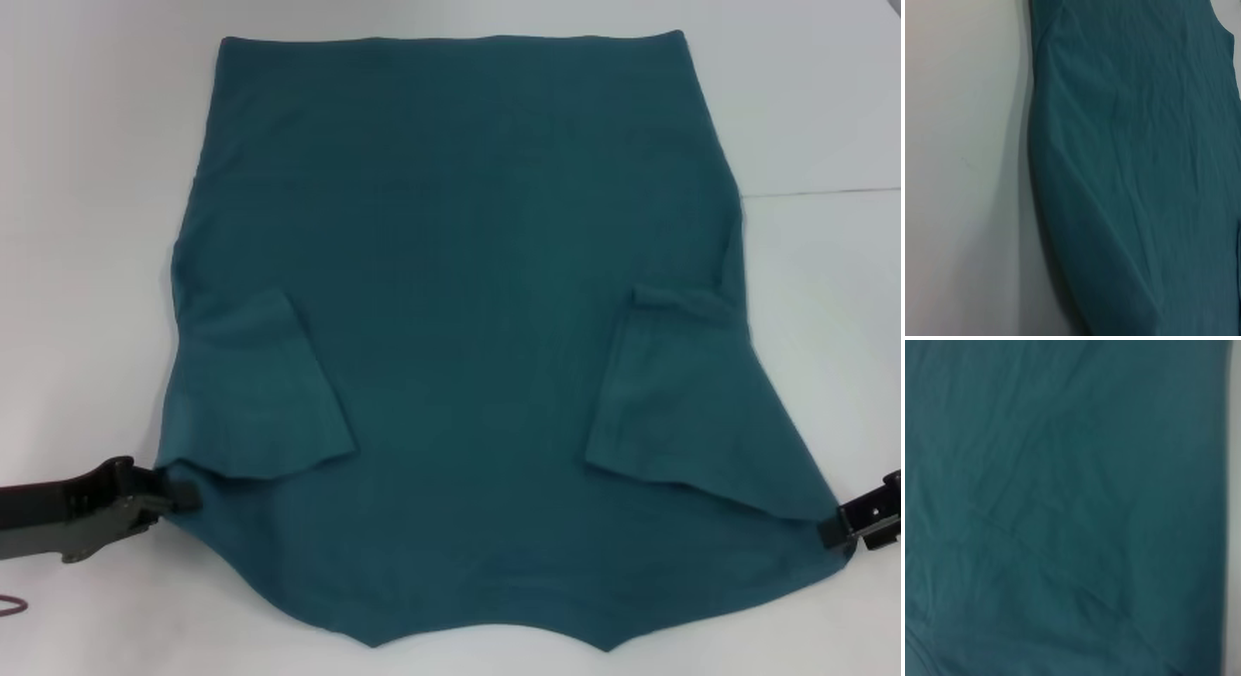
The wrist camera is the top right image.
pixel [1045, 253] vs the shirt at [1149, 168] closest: pixel [1045, 253]
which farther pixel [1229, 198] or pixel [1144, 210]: pixel [1229, 198]
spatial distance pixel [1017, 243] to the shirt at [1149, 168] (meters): 0.171
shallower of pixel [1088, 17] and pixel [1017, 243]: pixel [1017, 243]
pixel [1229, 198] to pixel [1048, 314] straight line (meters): 0.359
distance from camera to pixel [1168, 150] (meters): 0.390
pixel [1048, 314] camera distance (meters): 0.205
